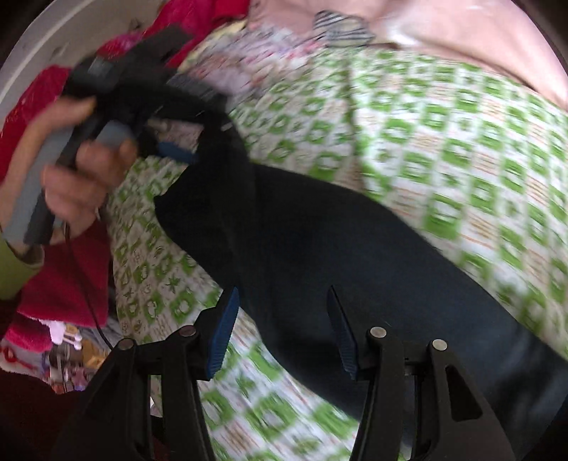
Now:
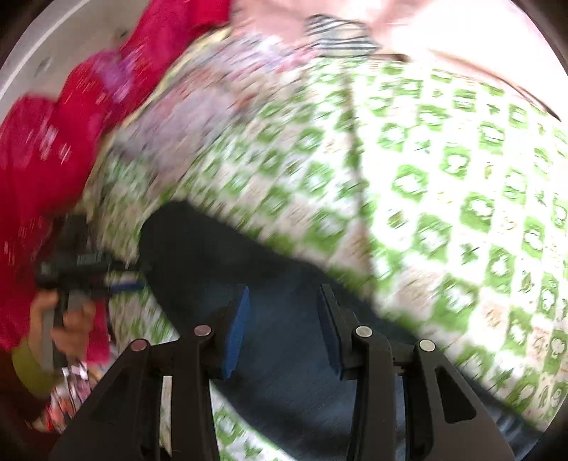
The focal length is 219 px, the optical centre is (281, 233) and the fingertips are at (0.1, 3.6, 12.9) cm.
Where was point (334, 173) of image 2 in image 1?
[333, 127]
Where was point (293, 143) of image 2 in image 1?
[299, 109]
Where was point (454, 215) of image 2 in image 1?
[436, 154]
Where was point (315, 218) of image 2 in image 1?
[317, 158]
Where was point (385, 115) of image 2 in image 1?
[377, 86]
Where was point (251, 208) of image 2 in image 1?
[262, 157]
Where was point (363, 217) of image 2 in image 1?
[357, 155]
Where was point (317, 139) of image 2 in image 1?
[319, 105]
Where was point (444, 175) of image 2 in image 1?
[426, 127]
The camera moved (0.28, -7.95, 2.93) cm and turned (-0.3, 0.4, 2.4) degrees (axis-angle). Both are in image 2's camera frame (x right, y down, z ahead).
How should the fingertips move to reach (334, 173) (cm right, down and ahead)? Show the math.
Match in image 1: (333, 127)
Lens distortion: too large to triangulate
Depth ≈ 23.4 cm
Right of the camera ≈ 5.9 cm
Down from the camera ≈ -6.7 cm
Offset = (right, down, depth) − fingertips = (5.9, -6.7, 23.4) − (0.1, 3.6, 12.9) = (5.8, -10.3, 10.5) cm
Would the fingertips close on that exact spot? no
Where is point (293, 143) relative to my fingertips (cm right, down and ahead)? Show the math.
Match in image 1: (299, 109)
Lens distortion: too large to triangulate
Depth ≈ 28.0 cm
Right of the camera ≈ 1.6 cm
Down from the camera ≈ -12.4 cm
Offset = (right, down, depth) − fingertips = (1.6, -12.4, 28.0) − (0.1, 3.6, 12.9) = (1.5, -16.0, 15.1) cm
Would the fingertips close on that exact spot? no
